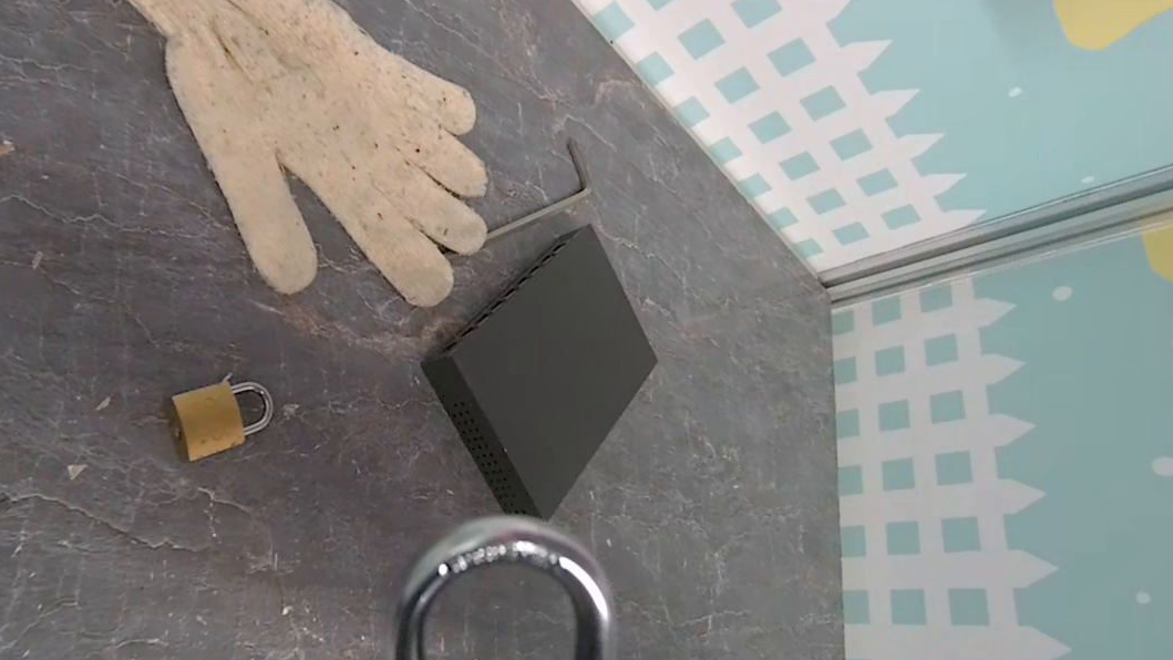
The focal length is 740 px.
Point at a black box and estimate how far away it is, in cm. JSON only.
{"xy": [542, 372], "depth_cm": 41.4}
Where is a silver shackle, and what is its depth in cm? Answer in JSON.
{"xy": [526, 543], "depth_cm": 8.2}
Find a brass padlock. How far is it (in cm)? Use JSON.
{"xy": [209, 423], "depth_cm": 29.0}
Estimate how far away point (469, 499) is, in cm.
39.0
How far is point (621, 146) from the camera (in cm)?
57.6
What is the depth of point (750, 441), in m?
0.622
